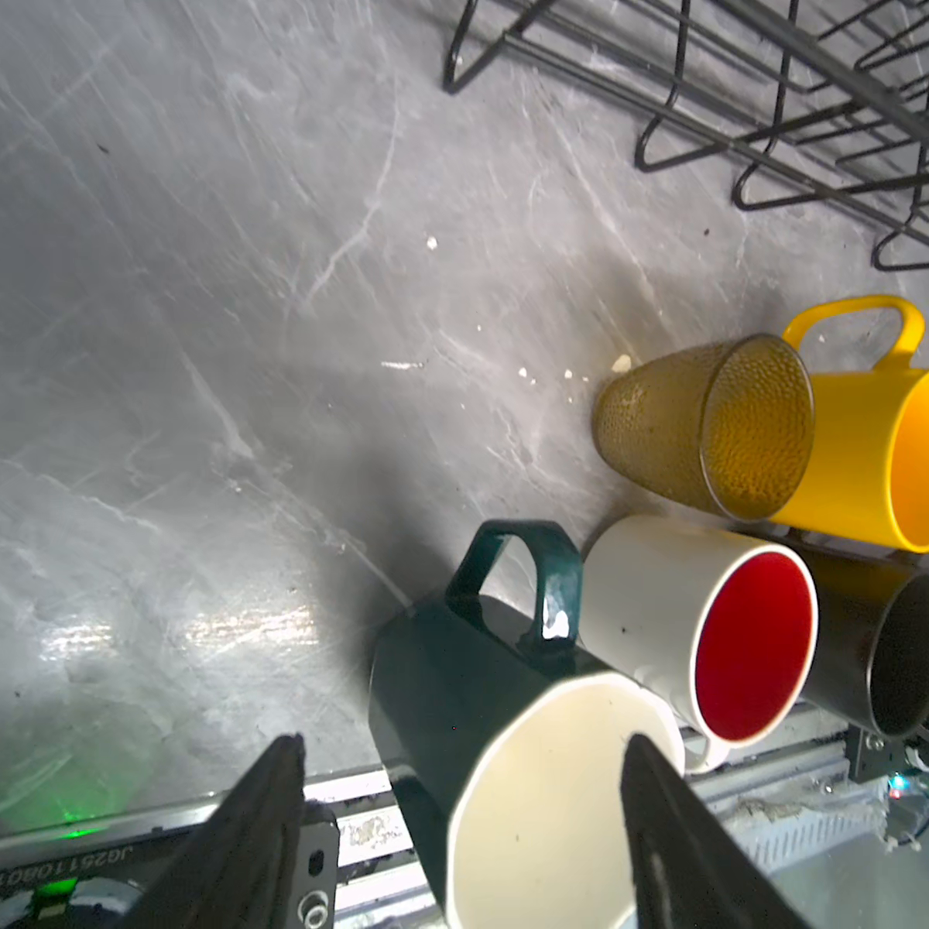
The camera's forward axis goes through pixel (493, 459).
the fingertips are the origin. camera axes are x right, y down, z forward. where is the mug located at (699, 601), in metres?
Answer:
[0.096, -0.001, 0.118]
